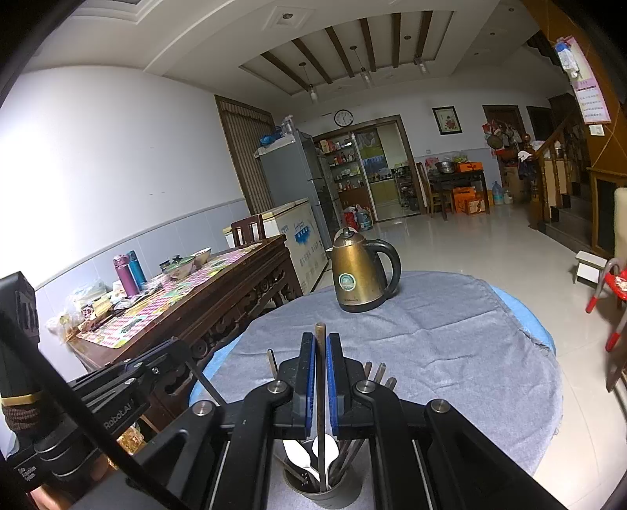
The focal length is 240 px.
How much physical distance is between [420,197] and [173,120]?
14.041 feet

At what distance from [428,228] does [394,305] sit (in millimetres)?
3149

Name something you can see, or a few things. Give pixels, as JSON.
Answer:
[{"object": "dark brown chopstick", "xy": [320, 328]}]

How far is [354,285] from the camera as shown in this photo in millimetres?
669

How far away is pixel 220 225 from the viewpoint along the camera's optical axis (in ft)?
7.250

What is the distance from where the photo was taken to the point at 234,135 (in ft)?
8.373

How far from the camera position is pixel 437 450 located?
50mm

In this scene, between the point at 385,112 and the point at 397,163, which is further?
the point at 397,163

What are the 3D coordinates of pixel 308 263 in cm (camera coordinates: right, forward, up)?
(-9.4, 248.9, 14.2)

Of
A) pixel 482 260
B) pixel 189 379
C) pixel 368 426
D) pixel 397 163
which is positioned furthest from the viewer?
pixel 397 163

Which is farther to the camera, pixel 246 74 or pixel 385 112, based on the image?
pixel 385 112

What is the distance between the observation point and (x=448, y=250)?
2365 millimetres

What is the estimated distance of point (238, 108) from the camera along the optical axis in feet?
8.691

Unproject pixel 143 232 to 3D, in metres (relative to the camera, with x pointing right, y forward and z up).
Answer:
(-1.243, 1.368, 0.317)

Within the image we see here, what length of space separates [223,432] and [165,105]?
8.510ft

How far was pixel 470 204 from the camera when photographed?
333.0 cm

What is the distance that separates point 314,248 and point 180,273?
1.898 m

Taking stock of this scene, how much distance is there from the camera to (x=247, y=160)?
9.065 feet
